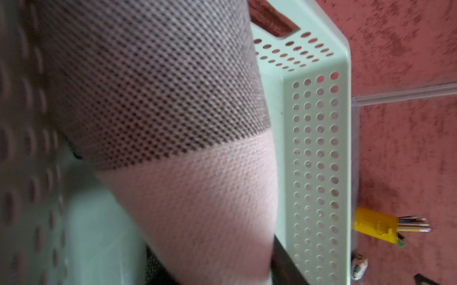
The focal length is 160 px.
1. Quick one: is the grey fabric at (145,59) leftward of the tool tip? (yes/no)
Yes.
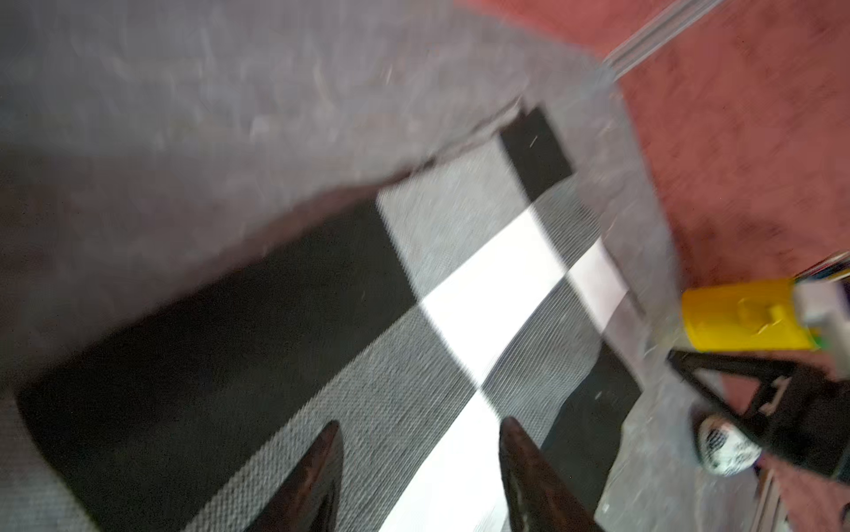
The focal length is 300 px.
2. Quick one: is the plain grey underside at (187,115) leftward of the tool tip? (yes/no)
Yes.
